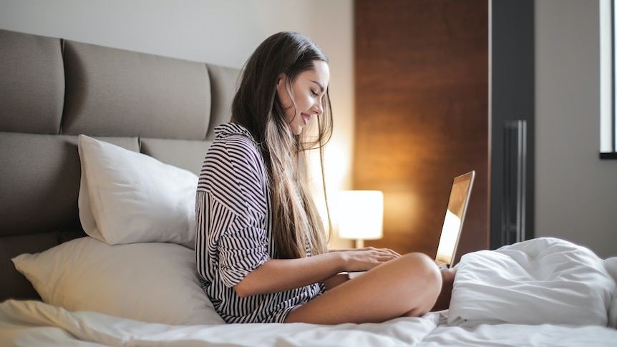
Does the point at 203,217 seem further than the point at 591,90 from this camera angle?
No

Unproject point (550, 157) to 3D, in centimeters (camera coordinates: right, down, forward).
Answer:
(142, -10, 351)

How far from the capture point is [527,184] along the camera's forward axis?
11.6 feet

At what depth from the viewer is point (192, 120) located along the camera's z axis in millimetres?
2219

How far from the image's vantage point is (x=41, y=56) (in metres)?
1.73

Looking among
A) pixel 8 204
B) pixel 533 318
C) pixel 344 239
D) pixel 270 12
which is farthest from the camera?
pixel 344 239

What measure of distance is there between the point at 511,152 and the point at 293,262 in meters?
2.37

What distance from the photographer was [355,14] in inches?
144

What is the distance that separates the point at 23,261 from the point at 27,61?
558mm

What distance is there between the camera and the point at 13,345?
1.16m

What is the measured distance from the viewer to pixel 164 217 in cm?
172

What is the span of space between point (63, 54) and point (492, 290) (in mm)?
1411

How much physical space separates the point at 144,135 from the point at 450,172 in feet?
6.18

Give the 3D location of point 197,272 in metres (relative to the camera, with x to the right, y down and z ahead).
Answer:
(-0.30, 0.27, 1.59)

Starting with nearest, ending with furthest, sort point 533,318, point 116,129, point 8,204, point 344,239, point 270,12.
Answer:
point 533,318 < point 8,204 < point 116,129 < point 270,12 < point 344,239

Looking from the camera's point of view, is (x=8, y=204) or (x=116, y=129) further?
(x=116, y=129)

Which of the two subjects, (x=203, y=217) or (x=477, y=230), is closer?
(x=203, y=217)

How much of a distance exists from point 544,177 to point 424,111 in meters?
0.82

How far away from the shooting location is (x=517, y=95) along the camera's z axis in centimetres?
355

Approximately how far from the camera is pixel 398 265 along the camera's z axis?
1.32 meters

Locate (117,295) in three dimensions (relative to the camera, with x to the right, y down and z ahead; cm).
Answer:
(-46, 29, 145)

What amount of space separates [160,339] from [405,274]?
0.53 metres

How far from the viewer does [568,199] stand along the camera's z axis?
3.46 m
